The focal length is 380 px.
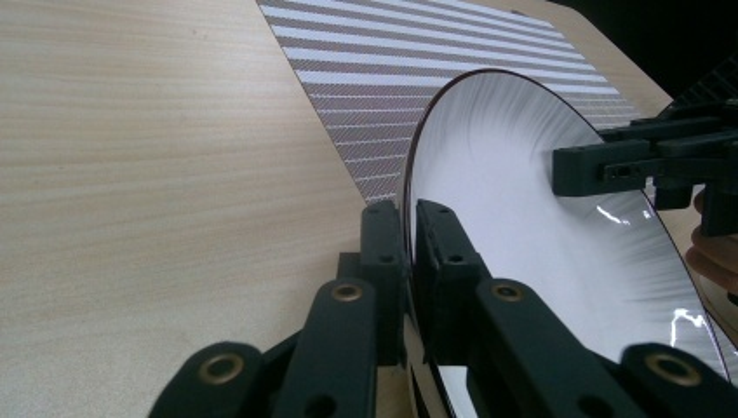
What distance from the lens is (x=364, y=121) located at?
23.4 cm

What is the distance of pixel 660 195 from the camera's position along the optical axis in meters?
0.21

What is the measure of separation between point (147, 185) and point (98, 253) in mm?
33

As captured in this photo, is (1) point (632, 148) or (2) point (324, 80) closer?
(1) point (632, 148)

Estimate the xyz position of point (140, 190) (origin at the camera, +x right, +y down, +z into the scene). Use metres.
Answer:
(-0.092, -0.007, 0.150)

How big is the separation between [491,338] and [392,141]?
0.18 m

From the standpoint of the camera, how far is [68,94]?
0.16 m

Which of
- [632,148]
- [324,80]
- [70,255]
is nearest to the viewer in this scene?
[70,255]

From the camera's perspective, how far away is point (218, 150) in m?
0.18

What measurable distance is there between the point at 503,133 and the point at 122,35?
20.0 cm

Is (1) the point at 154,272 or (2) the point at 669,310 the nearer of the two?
(1) the point at 154,272

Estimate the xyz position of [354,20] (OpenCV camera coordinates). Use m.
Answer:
(-0.012, -0.153, 0.304)

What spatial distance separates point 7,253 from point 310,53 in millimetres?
193

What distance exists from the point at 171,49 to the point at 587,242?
24.6cm

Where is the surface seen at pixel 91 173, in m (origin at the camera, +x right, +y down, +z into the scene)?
(-0.108, -0.014, 0.146)

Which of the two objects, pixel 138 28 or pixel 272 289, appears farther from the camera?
pixel 138 28

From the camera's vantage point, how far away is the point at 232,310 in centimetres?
13.9

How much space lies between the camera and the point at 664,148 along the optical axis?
0.556 ft

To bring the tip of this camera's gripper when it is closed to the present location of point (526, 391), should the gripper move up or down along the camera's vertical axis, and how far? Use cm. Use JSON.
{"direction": "down", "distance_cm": 1.7}

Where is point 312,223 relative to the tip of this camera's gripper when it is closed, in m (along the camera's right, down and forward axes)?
(-0.036, -0.001, 0.062)

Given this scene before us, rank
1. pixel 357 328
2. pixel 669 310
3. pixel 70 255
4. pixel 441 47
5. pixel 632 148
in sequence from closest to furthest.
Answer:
pixel 357 328, pixel 70 255, pixel 632 148, pixel 669 310, pixel 441 47

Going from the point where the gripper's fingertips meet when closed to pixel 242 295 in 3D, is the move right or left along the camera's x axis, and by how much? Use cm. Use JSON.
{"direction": "left", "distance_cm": 5.8}

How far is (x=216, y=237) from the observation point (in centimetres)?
15.2

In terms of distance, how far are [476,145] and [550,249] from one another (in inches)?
2.73

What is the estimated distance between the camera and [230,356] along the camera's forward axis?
58 mm

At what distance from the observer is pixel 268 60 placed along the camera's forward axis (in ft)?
0.76

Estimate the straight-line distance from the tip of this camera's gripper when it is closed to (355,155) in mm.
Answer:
107
